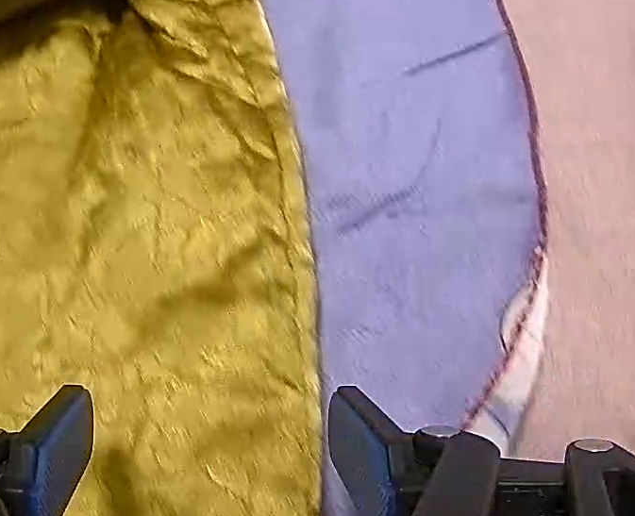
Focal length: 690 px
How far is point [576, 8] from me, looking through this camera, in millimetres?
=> ~246 mm.
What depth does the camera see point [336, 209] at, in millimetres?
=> ~221 mm.
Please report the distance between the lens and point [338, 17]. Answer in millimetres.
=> ~262 mm.
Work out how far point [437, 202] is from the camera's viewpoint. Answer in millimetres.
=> ~217 mm.
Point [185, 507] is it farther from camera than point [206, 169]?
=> No.
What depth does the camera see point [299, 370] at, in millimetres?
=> ~195 mm.
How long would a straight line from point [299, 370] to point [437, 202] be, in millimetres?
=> ~67 mm.
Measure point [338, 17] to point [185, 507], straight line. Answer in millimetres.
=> ~185 mm.
